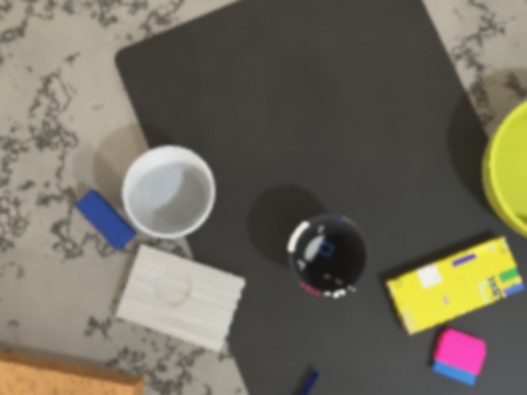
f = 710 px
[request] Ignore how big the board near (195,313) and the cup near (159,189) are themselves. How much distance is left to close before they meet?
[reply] 0.7 in
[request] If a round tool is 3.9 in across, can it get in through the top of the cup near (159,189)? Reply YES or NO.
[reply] NO
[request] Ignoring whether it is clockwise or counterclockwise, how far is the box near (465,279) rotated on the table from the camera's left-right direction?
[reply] 21°
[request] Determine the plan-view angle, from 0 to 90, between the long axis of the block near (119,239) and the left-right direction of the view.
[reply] 45°
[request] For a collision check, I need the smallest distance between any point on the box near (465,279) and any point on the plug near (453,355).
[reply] 0.3 in
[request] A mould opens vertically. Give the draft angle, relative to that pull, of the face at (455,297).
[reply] 90°
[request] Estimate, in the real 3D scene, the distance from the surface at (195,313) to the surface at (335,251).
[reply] 4.6 in
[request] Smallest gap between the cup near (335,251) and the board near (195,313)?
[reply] 1.7 in
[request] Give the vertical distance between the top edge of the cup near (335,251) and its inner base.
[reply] 2.0 in
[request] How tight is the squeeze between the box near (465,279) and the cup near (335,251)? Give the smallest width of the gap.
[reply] 1.1 in
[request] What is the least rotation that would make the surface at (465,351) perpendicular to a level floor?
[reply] 89°
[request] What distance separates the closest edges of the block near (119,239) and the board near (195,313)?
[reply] 0.4 in
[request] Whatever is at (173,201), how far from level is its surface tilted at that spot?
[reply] 0°
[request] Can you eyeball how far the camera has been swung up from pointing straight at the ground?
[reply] 6°
